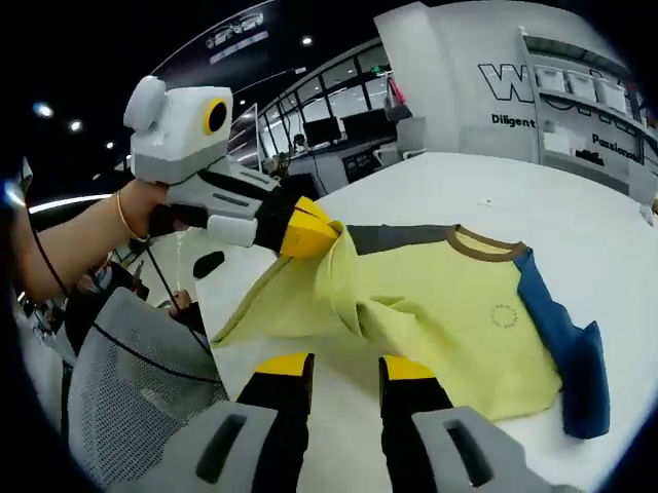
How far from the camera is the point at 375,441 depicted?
0.422ft

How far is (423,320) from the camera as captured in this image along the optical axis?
220 millimetres

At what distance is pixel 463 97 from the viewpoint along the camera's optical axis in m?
1.668

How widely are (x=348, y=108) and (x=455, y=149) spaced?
2364 mm

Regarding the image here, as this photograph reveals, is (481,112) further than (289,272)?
Yes

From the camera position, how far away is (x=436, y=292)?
0.815 feet

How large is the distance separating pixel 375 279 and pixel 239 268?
30.4 cm

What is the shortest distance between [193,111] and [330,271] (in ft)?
0.454

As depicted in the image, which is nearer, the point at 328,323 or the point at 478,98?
the point at 328,323

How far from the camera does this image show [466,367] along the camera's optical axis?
6.28 inches

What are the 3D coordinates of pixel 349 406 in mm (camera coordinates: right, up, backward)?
(7, -135, -163)

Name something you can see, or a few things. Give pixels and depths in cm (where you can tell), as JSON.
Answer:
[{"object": "folded-over blue sleeve", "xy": [576, 380]}, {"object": "yellow T-shirt", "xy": [442, 298], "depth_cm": 23.8}]

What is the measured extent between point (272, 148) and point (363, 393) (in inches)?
263.25

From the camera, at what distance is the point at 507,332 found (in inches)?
6.67

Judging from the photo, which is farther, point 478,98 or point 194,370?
point 478,98

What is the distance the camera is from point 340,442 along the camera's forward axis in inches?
5.26

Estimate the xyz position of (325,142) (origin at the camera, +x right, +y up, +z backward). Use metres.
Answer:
(-0.224, 1.606, -2.714)

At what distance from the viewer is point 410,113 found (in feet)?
6.820
